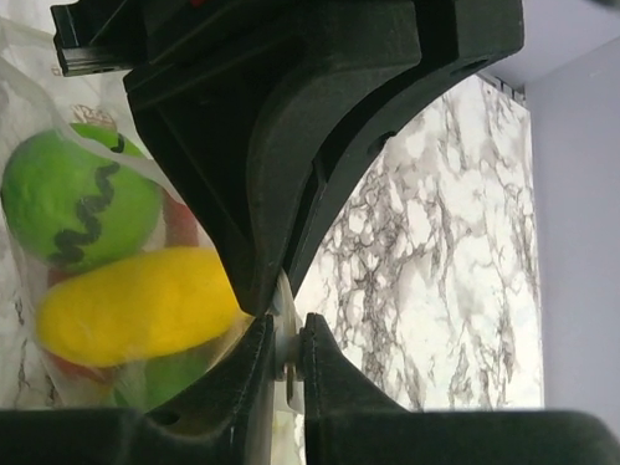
Q1. in the picture how much farther away the point at (44, 157) is than the point at (303, 27)
A1. around 17.1 cm

Q2. in the picture how much farther away the point at (387, 156) is than the point at (138, 13)
A2. around 46.7 cm

Q3. in the picture how much farther away the point at (301, 177) is than the point at (257, 61)
A3. around 2.6 cm

Q4. Say how far the point at (257, 61) is from the point at (44, 157).
A4. around 19.5 cm

